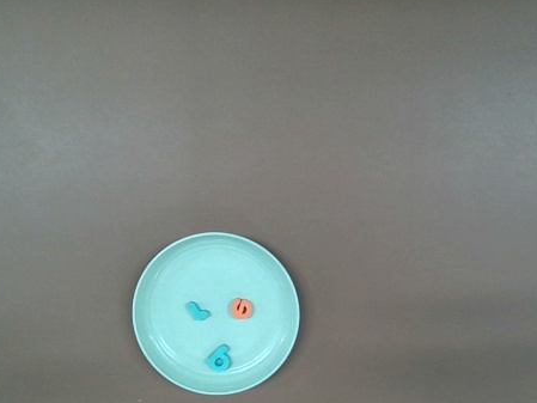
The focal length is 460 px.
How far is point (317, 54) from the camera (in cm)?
53.4
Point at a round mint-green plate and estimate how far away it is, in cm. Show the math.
Pixel: (208, 269)
Endpoints: (133, 313), (299, 313)
Apparent size = 299 − 133 = 166 px
True size ≈ 19.8 cm
Depth = focal length × true size ÷ apparent size = 460 × 19.8 ÷ 166 = 54.9 cm
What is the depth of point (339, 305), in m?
0.574
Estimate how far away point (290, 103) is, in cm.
54.2
